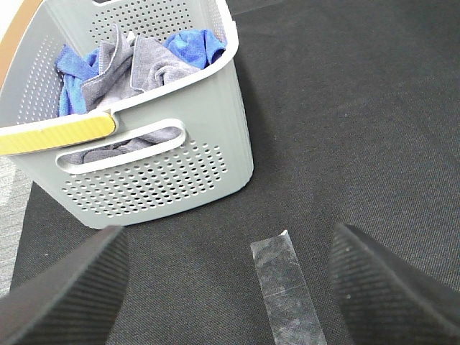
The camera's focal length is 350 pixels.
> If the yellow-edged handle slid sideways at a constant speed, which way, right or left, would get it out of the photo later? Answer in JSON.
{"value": "right"}
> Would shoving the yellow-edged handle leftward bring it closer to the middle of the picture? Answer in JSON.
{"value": "no"}
